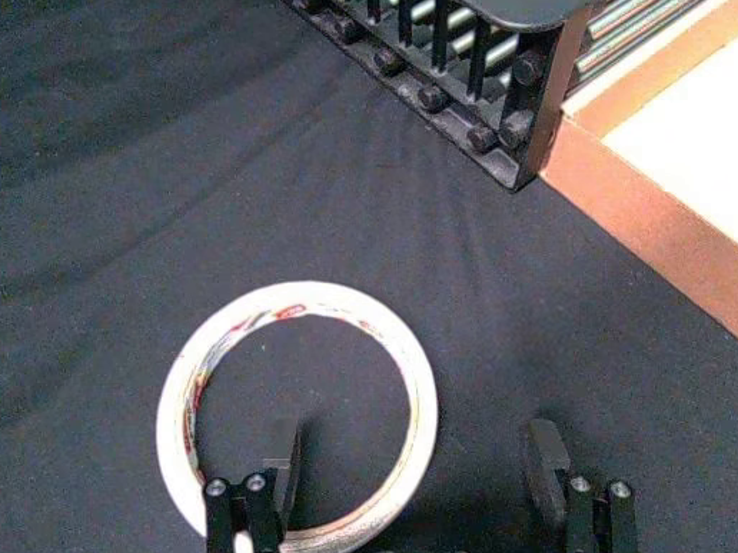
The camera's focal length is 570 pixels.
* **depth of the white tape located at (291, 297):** 8.4 inches
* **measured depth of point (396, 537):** 6.8 inches
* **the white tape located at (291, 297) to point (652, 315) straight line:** 5.3 inches
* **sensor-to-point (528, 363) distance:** 7.8 inches
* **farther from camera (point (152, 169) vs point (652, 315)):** point (152, 169)
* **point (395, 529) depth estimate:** 6.9 inches
